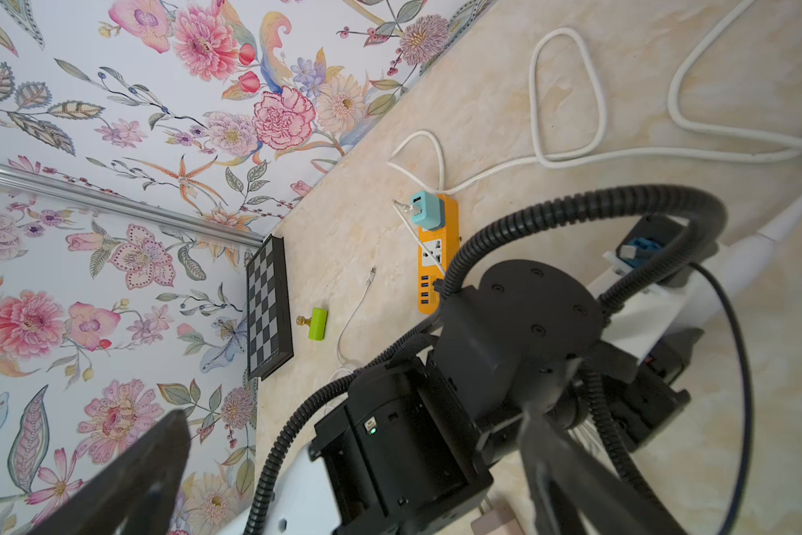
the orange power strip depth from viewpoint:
0.462 m.
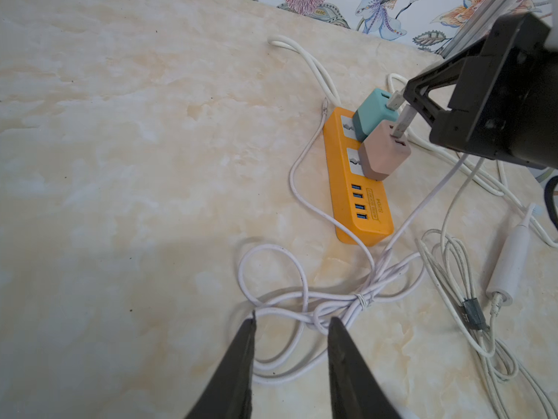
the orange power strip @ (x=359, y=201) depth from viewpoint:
0.245 m.
